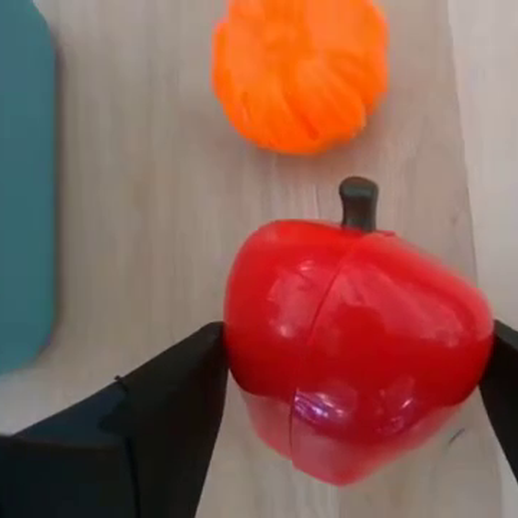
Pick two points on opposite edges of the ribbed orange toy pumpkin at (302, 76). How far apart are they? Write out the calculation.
True size ≈ 4.6 cm
Endpoints: (213, 76), (386, 76)
Size in the image = 386 - 213 = 173 px
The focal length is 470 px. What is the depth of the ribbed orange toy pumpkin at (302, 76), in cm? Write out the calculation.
Distance from the camera = focal length · true size / size in the image = 470 · 4.6 / 173 = 12.5 cm
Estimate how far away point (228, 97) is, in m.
0.125
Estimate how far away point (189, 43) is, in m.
0.164
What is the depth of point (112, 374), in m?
0.155
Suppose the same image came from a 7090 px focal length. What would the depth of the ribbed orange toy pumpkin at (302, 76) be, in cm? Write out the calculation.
Distance from the camera = focal length · true size / size in the image = 7090 · 4.6 / 173 = 188.5 cm
